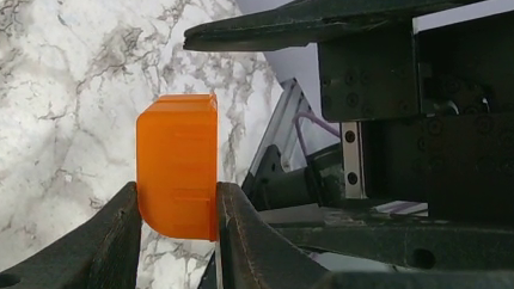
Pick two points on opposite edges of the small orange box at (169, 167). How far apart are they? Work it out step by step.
Physical span ≈ 2.2 cm
Edge pixels: (138, 167), (216, 167)
Span in the image = 216 − 138 = 78 px
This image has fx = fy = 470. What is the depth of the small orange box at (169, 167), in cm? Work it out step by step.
Depth = focal length × physical span ÷ span in the image = 470 × 2.2 ÷ 78 = 13.3 cm
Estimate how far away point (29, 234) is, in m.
0.28
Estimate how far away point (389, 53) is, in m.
0.20
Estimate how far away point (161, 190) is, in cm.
13.2
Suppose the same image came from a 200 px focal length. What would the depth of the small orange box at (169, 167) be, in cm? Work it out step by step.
Depth = focal length × physical span ÷ span in the image = 200 × 2.2 ÷ 78 = 5.6 cm
